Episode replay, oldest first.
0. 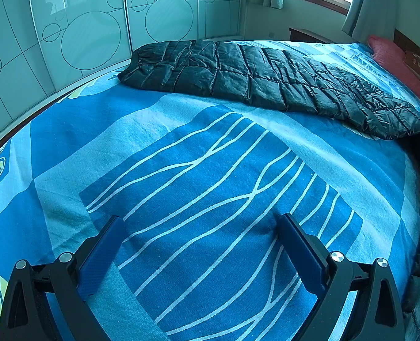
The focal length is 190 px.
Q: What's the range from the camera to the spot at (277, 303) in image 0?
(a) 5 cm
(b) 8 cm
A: b
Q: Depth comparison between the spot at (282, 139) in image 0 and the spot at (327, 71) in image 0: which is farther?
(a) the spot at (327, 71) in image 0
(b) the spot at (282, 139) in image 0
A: a
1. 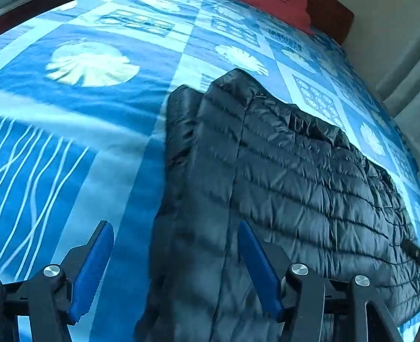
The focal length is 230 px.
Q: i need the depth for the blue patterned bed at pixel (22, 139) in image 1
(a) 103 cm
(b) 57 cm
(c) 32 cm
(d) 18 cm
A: d
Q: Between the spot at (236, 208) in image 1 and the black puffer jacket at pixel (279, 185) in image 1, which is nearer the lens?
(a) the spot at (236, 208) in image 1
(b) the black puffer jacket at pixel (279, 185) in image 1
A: a
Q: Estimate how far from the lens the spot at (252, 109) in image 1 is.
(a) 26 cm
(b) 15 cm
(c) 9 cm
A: a
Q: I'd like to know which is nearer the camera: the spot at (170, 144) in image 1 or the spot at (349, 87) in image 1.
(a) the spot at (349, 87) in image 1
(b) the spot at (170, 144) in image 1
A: b
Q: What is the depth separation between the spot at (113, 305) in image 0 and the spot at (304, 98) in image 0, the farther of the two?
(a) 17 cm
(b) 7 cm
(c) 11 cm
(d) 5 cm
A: c
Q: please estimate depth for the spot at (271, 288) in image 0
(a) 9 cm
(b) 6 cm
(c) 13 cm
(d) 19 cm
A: a
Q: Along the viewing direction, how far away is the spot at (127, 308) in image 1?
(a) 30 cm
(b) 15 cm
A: b
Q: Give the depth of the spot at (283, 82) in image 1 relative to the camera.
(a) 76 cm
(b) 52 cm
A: b
